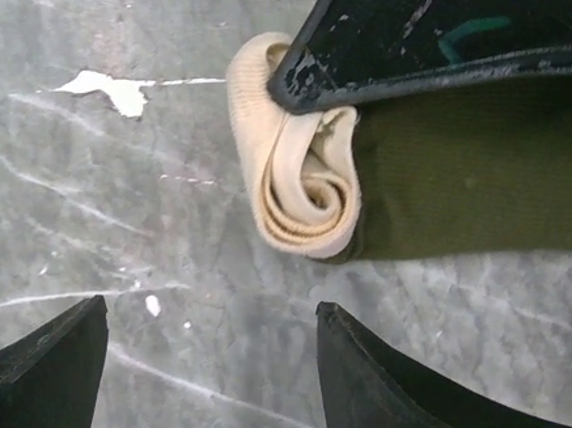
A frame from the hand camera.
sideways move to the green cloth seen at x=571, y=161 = 0.11m to the right
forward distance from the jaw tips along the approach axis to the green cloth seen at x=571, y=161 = 0.05m
